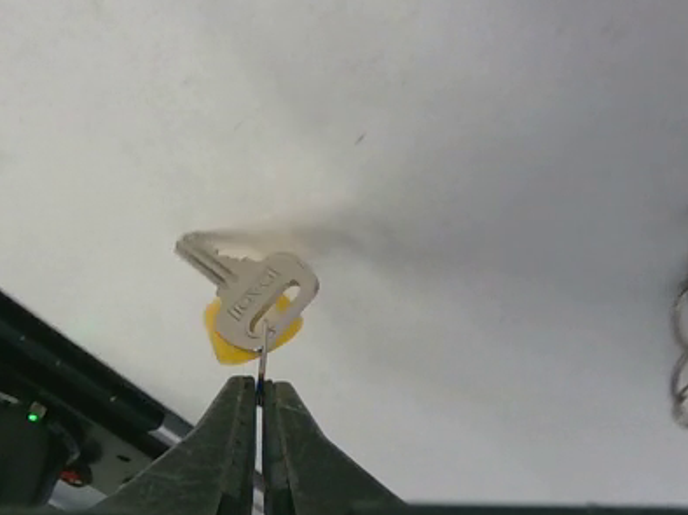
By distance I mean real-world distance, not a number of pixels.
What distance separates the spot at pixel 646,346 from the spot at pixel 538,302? 1.3in.
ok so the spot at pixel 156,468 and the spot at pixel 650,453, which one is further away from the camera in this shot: The spot at pixel 650,453.
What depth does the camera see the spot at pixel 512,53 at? 5.1in.
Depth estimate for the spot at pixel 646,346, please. 7.3in.
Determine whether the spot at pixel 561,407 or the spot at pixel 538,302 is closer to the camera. The spot at pixel 538,302.
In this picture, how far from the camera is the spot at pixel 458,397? 8.8in.
